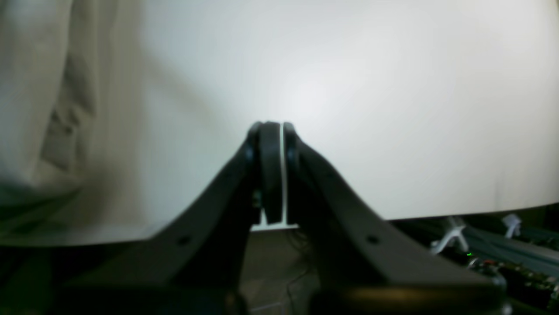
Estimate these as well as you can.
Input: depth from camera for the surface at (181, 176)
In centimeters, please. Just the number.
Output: 19.8
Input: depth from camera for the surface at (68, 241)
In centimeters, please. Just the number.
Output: 16.5
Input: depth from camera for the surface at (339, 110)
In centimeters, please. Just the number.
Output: 26.8
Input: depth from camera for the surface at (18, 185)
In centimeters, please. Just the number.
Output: 12.5
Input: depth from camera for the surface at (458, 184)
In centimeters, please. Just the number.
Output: 38.1
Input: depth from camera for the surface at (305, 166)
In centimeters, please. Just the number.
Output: 8.9
